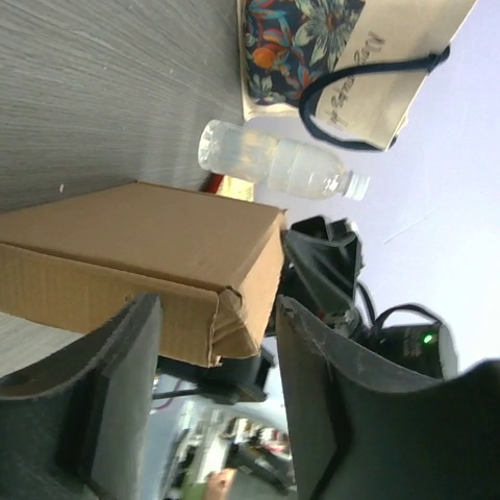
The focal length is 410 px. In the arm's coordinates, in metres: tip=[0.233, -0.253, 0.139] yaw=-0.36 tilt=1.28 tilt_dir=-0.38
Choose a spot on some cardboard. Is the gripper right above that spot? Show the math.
Cardboard: pixel (59, 265)
Going straight down, the gripper lands at: (192, 296)
Offset right in the image ≈ 0.000 m
Offset up in the image ≈ -0.004 m
Image right, in the arm's axes = (cos(yaw), sin(yaw)) = (cos(-0.36), sin(-0.36)) = (0.936, -0.352)
Image up, in the arm's axes = (-sin(yaw), cos(yaw)) = (0.352, 0.936)
Move = offset right × image right + offset up × image up = 0.000 × (0.936, -0.352) + (-0.004) × (0.352, 0.936) = (-0.001, -0.004) m
New position = tip + move = (0.233, -0.253) + (-0.001, -0.004) = (0.232, -0.257) m
Length of the move = √((-0.001)² + (-0.004)²) = 0.004 m
Lined up (within 0.02 m)? 0.004 < 0.02, so yes
